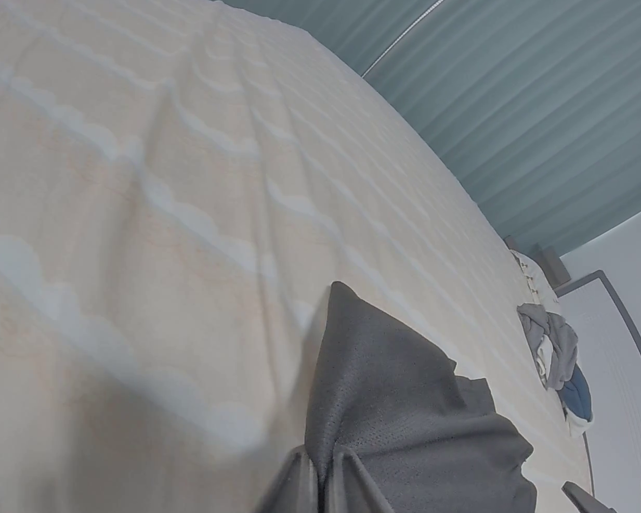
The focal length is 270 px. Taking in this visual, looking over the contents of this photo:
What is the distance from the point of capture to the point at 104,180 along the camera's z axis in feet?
0.343

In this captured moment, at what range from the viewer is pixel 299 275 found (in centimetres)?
15.2

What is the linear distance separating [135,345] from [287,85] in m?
0.376

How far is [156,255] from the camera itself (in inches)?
4.07

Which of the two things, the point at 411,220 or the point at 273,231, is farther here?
the point at 411,220

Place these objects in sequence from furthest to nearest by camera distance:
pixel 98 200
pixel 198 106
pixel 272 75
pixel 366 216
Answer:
pixel 272 75
pixel 366 216
pixel 198 106
pixel 98 200

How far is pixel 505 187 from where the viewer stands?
1.410 meters

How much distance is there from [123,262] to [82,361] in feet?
0.135

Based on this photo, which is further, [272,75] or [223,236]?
[272,75]

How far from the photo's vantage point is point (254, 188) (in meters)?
0.168

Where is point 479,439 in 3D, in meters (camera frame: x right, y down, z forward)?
(0.133, 0.143, 0.167)

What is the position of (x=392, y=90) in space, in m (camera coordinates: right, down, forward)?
(0.364, -0.865, 1.299)

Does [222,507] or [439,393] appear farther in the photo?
[439,393]

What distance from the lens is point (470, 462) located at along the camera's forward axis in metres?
0.147

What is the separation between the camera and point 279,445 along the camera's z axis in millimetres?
90

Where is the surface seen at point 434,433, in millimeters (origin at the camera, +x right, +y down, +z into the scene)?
(73, 108, 137)

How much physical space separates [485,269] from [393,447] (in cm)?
55.2

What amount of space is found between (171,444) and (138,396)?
0.019m

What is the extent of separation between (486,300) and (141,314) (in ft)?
1.614

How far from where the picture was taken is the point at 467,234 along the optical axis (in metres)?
0.589

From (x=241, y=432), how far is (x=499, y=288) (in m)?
0.670

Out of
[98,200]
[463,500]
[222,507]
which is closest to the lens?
[222,507]

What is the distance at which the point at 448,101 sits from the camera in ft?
4.112
